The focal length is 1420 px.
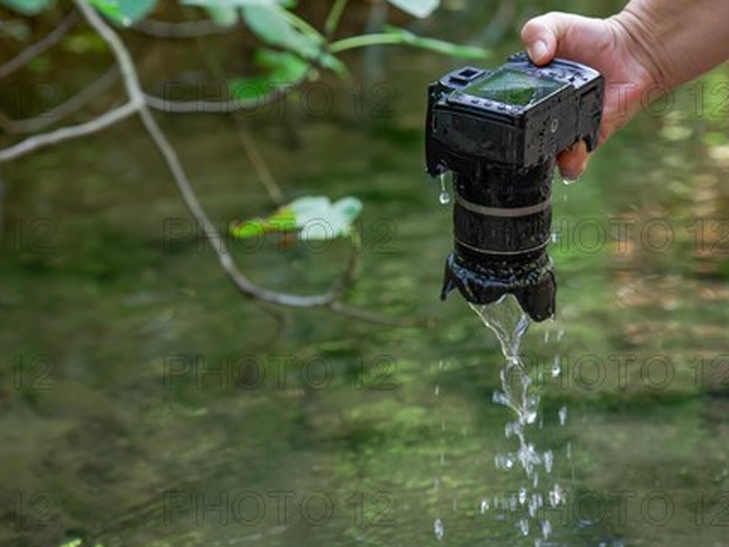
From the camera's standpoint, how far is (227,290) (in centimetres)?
432

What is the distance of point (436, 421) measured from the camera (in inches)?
140

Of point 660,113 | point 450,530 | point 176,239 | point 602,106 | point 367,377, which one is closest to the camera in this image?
point 602,106

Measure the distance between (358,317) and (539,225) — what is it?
5.84 ft

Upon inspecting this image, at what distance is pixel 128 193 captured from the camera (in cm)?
505

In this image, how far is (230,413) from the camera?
363 cm

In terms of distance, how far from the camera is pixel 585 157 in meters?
2.51

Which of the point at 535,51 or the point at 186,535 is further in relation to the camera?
the point at 186,535

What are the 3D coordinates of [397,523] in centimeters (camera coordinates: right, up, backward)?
(7, -55, -314)

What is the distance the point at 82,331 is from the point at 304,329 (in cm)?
64

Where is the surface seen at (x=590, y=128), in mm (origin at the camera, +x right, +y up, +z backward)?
(367, 236, -2318)

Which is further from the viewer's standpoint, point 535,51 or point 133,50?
point 133,50

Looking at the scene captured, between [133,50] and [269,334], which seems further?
[133,50]

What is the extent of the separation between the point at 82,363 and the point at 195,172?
58.3 inches

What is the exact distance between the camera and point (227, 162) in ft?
17.4

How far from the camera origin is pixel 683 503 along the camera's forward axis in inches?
125

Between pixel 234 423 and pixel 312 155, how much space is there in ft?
6.26

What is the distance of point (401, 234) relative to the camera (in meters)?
4.62

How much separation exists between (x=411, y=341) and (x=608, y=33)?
60.8 inches

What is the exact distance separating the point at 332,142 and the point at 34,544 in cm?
267

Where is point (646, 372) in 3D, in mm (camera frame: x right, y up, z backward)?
(741, -260, -3742)

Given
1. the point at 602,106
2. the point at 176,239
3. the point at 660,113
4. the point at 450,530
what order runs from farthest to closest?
the point at 660,113 → the point at 176,239 → the point at 450,530 → the point at 602,106

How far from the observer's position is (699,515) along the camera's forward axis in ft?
10.3
